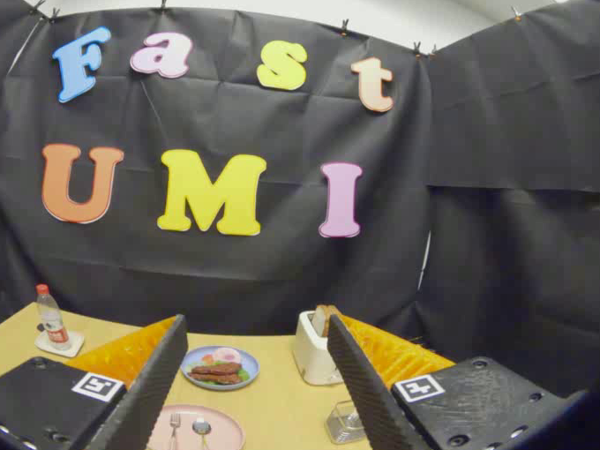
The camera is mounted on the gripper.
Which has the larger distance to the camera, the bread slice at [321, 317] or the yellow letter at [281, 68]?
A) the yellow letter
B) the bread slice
A
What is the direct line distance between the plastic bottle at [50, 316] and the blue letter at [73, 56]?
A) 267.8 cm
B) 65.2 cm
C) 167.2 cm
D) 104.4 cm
D
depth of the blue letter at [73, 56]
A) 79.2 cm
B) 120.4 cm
A
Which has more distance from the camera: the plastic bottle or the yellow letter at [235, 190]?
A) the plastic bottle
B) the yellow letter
B
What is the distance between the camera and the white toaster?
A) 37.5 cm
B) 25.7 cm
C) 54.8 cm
C
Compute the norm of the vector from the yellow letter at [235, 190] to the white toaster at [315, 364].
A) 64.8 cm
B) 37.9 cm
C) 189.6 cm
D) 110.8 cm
A
